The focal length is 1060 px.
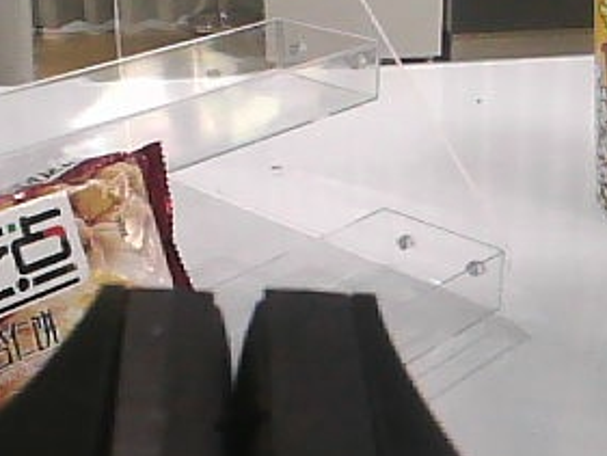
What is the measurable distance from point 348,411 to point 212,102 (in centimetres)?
39.6

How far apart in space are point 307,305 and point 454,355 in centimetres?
41.4

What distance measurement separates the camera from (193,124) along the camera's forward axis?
47.1 centimetres

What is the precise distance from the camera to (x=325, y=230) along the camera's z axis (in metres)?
0.64

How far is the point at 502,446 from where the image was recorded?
45.0 centimetres

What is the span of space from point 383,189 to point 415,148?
78 mm

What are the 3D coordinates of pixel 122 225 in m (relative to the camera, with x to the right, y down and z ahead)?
(-0.068, -0.001, 0.397)

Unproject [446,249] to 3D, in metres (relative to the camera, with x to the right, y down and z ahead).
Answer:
(0.081, 0.012, 0.614)

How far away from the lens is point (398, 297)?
0.56m

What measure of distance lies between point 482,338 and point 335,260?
10.9cm

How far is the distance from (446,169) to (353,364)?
0.63 m

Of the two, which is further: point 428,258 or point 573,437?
point 428,258

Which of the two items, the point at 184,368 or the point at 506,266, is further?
the point at 506,266

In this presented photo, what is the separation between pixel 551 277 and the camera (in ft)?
1.90

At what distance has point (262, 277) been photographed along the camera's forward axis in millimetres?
589

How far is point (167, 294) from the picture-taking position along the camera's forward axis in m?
0.11

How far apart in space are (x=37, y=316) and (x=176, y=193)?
0.33 m

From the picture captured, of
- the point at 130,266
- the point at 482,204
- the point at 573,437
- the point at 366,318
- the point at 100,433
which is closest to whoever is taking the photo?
the point at 100,433

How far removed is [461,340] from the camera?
0.53 meters

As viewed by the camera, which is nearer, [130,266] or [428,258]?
[130,266]

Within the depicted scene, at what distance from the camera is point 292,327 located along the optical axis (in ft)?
0.34

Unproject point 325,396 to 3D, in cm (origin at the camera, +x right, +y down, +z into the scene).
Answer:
(0.2, 1.4, 9.3)

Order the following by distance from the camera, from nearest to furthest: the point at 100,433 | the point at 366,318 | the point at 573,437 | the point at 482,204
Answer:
the point at 100,433
the point at 366,318
the point at 573,437
the point at 482,204
